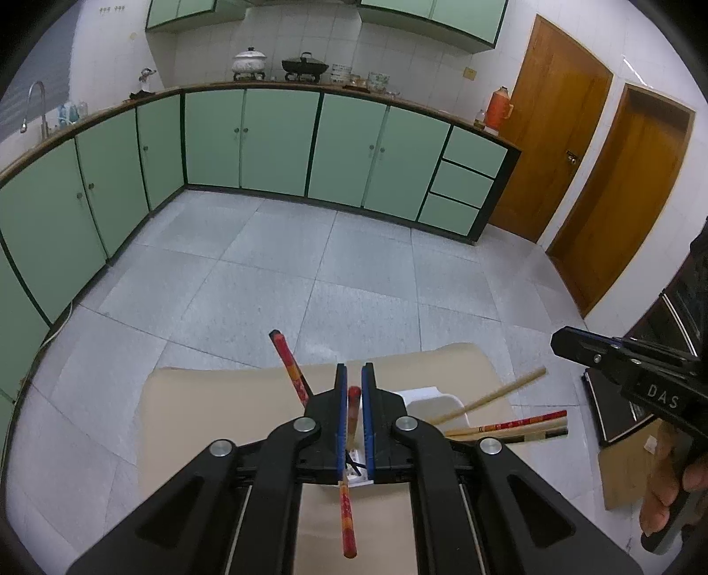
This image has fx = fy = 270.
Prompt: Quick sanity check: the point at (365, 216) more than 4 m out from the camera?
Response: No

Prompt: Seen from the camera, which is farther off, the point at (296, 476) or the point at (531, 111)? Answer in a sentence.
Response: That would be the point at (531, 111).

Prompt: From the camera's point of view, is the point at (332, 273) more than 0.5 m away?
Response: Yes

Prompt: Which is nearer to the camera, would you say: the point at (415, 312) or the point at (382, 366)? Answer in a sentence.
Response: The point at (382, 366) is in front.

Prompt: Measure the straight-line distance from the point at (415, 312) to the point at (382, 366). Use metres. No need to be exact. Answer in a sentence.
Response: They're about 0.9 m apart.

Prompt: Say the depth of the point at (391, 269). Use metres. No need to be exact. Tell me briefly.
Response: Somewhere near 1.4 m.

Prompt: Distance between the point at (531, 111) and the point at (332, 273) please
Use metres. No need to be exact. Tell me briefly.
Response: ~2.0 m

